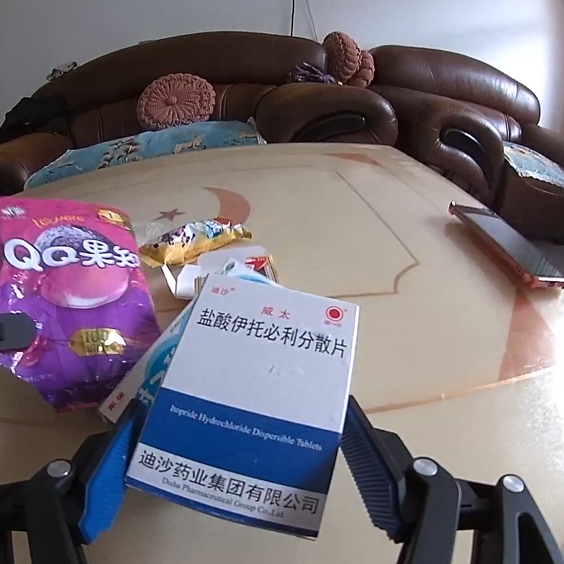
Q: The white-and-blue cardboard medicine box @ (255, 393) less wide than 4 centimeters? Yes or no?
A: No.
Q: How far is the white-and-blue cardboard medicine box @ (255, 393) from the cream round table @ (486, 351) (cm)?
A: 18.6 centimeters.
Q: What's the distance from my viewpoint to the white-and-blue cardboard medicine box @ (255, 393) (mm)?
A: 102 millimeters.
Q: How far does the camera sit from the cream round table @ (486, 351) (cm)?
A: 18.6 centimeters.
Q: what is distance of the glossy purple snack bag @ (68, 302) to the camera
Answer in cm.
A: 16.0 centimeters.
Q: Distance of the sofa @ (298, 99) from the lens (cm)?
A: 91.5 centimeters.
